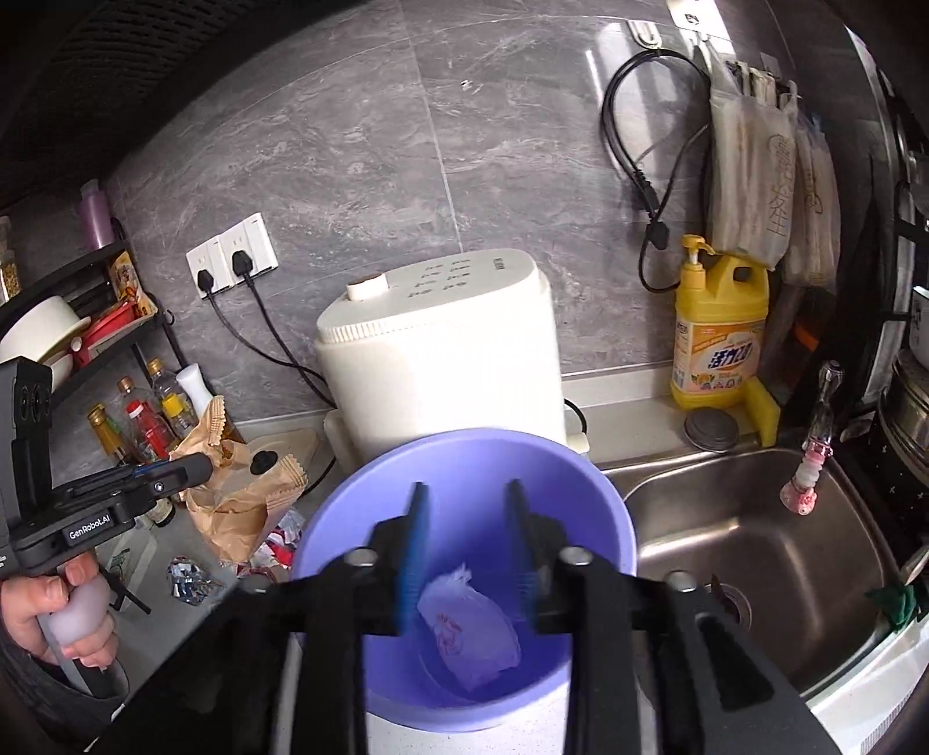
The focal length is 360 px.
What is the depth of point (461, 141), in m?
0.342
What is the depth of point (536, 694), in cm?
10.2
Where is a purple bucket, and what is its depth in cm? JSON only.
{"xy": [465, 467], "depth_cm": 26.0}
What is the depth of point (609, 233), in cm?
38.7
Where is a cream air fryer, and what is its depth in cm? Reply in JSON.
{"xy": [440, 344], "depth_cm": 23.3}
